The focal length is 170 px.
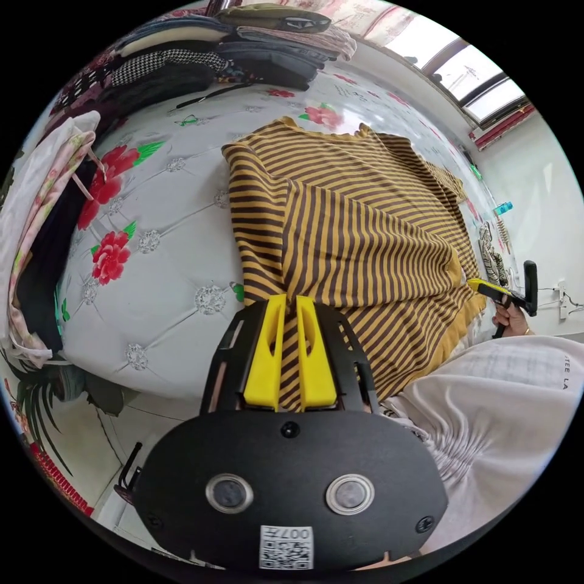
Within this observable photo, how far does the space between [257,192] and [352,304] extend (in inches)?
8.64

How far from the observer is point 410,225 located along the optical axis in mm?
316

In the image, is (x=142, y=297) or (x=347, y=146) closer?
(x=142, y=297)

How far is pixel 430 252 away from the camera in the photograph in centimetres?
31.4

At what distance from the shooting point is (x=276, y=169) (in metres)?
0.27

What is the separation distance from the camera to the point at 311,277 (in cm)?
24.5

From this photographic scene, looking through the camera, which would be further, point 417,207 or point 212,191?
point 417,207

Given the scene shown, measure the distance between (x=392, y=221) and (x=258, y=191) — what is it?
0.890 ft

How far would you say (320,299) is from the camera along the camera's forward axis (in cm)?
24.2

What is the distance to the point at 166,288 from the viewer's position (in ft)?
0.68

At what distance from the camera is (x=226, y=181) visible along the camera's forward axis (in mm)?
252

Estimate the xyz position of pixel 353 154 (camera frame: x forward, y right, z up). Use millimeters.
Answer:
(328, 146, 357)

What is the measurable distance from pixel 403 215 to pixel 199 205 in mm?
425

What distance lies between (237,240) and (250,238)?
2.0 cm

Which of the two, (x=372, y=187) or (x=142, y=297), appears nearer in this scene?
(x=142, y=297)

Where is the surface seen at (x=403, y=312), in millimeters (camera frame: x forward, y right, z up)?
(291, 208, -30)

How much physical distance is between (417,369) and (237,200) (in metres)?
0.45

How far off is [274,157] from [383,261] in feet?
0.97

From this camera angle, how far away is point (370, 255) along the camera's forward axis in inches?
11.12

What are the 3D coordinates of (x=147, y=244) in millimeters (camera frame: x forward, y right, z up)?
(207, -238, 84)

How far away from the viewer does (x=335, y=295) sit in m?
0.25
